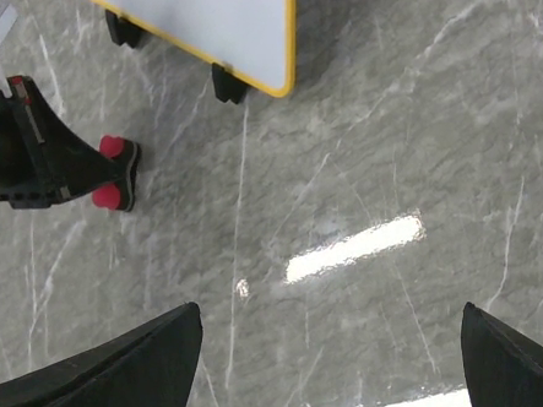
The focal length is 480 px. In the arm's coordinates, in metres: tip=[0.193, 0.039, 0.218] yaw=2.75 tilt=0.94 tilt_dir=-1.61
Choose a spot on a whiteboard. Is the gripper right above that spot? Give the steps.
Whiteboard: at (228, 14)
Going straight down, the gripper lands at: (470, 279)
Offset right in the picture ≈ -0.168 m
Offset up in the picture ≈ 0.200 m
Picture right, in the arm's axes = (cos(yaw), sin(yaw)) = (cos(2.75), sin(2.75)) = (-0.924, 0.382)
Picture up, in the arm's axes = (-sin(yaw), cos(yaw)) = (-0.382, -0.924)
Move = offset right * picture right + offset up * picture up = -0.168 * (-0.924, 0.382) + 0.200 * (-0.382, -0.924) = (0.079, -0.249) m
New position = tip + move = (0.193, 0.039) + (0.079, -0.249) = (0.272, -0.210) m
Length of the move = sqrt(0.079^2 + (-0.249)^2) = 0.261 m
Lined up (within 0.02 m)? 0.261 >= 0.02, so no
